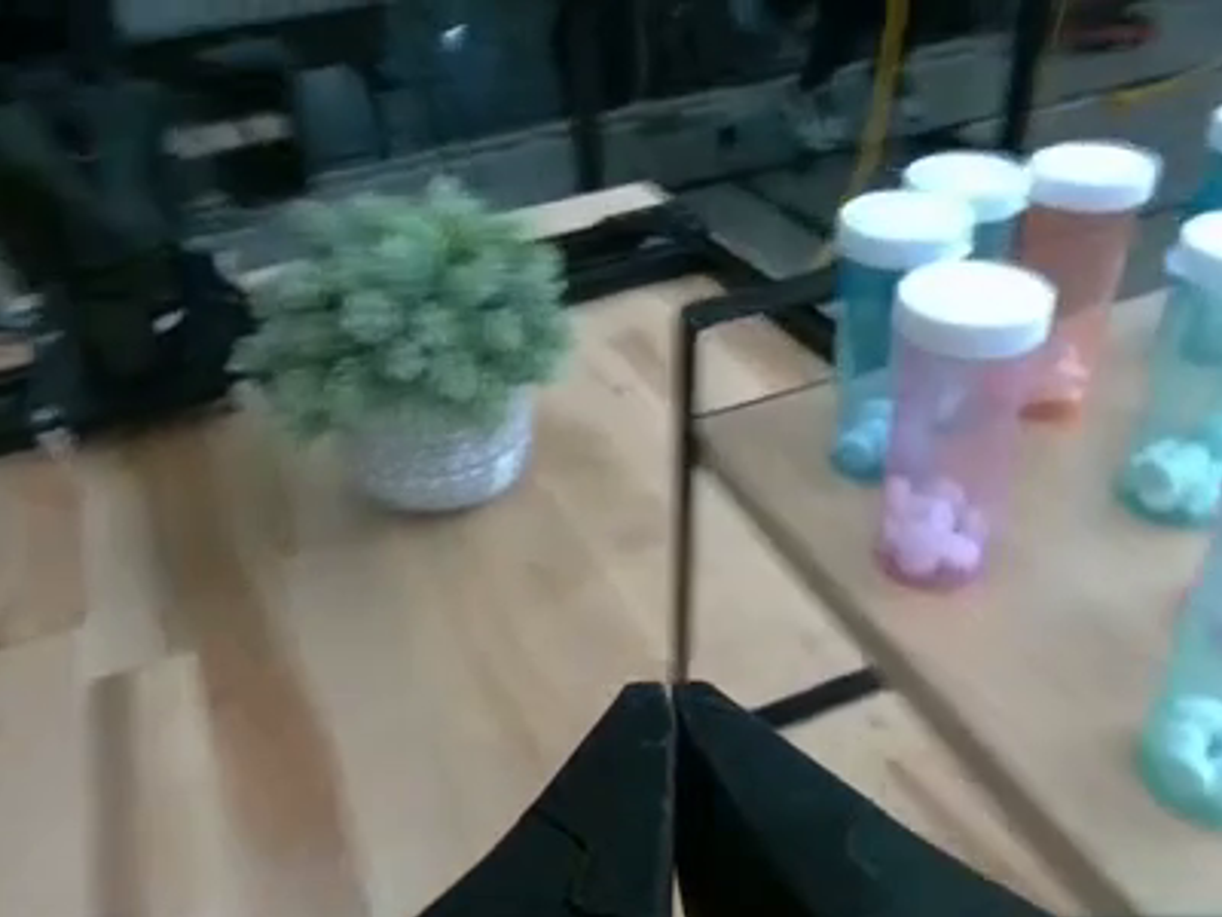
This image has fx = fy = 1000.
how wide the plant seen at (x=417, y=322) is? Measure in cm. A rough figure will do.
13 cm

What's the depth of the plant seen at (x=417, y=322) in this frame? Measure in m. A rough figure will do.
0.41 m

